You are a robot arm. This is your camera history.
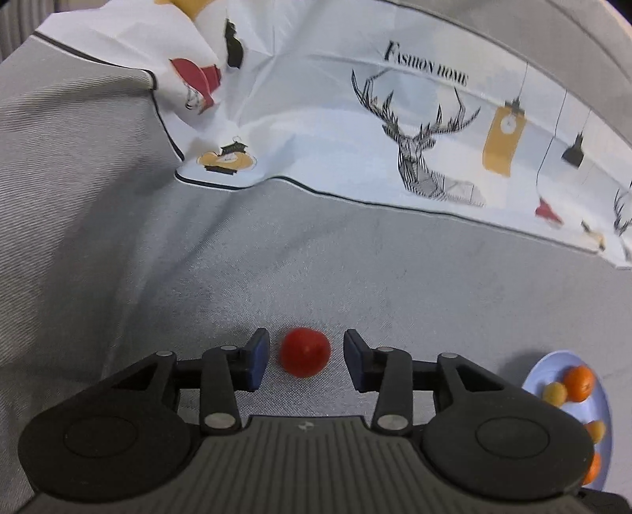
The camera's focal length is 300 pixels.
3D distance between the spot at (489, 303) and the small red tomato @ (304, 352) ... 19 centimeters.
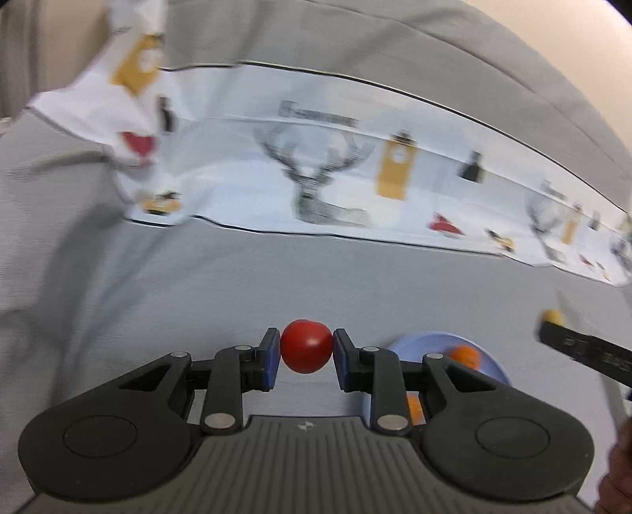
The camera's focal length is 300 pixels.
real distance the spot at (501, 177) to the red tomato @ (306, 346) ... 61 centimeters.
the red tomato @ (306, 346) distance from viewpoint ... 14 centimeters.
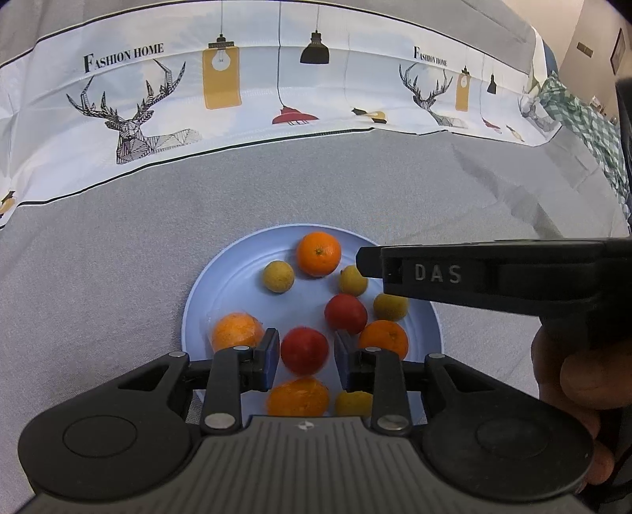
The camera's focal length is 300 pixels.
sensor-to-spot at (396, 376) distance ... 8 centimeters.
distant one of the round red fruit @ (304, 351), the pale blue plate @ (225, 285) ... The pale blue plate.
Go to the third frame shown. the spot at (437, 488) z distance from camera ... 4 centimeters.
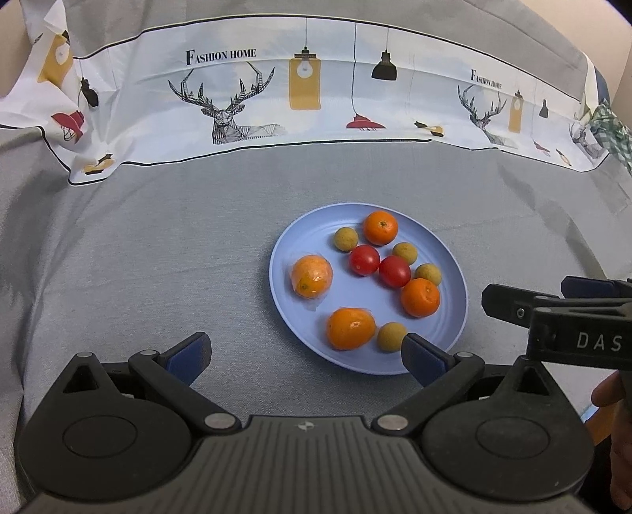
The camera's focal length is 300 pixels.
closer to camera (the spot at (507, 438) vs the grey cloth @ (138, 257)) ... The spot at (507, 438).
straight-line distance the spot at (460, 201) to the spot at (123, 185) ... 50 centimeters.
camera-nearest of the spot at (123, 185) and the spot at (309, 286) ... The spot at (309, 286).
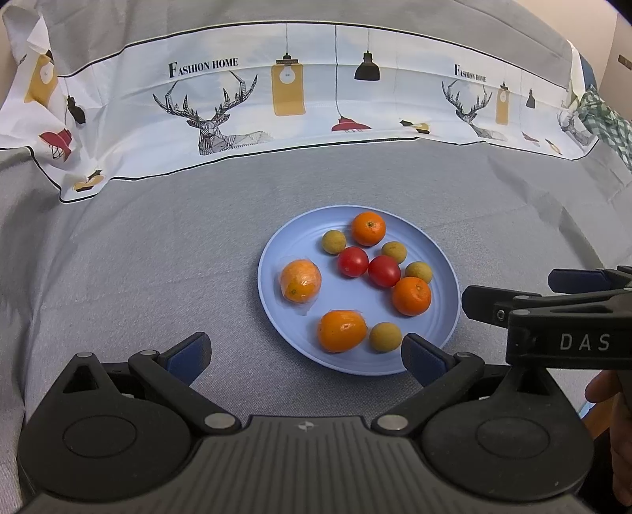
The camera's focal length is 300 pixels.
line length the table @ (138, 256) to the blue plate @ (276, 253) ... 16 centimeters.
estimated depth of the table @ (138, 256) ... 30 centimeters.
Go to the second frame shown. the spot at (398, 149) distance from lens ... 49 centimeters.
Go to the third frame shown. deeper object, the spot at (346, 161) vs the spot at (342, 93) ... The spot at (342, 93).
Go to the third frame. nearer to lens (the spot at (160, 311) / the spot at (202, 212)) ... The spot at (160, 311).
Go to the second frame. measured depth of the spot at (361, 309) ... 34 centimeters.
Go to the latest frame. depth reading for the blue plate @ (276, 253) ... 30 centimeters.
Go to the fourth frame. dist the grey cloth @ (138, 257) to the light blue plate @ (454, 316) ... 34 centimeters.
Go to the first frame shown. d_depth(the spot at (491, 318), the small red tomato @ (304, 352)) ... 6 centimeters.
